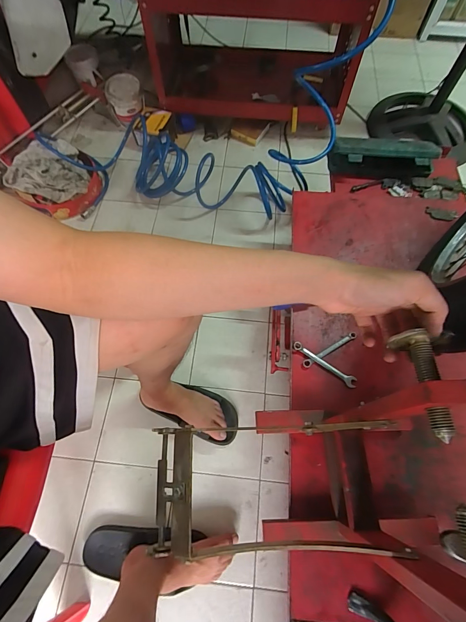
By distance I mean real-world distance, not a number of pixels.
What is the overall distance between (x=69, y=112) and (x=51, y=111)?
0.061 m

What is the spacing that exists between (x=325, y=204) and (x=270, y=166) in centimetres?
36.8

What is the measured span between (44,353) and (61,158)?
2.927 ft

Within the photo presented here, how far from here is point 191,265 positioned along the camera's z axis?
0.933ft

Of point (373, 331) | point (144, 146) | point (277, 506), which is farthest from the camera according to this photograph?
point (144, 146)

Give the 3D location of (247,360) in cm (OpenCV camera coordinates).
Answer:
(4.1, 13.5, 84.0)

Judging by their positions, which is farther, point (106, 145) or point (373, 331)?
point (106, 145)

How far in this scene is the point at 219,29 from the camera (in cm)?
133.7

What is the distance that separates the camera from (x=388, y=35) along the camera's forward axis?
4.228ft

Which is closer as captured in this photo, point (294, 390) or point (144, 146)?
point (294, 390)

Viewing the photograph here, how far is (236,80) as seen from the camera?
120.9 centimetres

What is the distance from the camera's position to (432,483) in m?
0.566

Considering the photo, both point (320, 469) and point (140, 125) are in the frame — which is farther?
point (140, 125)

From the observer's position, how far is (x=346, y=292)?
11.08 inches

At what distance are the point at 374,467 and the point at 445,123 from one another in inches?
44.20

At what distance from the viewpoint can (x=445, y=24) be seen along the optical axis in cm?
122.7

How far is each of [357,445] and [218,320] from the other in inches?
19.50

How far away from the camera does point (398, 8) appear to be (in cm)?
121.5

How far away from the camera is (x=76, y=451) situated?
2.450ft

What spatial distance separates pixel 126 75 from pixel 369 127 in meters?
0.893

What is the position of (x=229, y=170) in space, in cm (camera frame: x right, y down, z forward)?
(-1.1, -50.3, 111.4)

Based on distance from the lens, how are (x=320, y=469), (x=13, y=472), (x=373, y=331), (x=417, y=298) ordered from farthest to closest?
(x=320, y=469) > (x=13, y=472) > (x=373, y=331) > (x=417, y=298)

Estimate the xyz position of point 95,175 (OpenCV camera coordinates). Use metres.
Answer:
(-0.465, -0.459, 1.051)
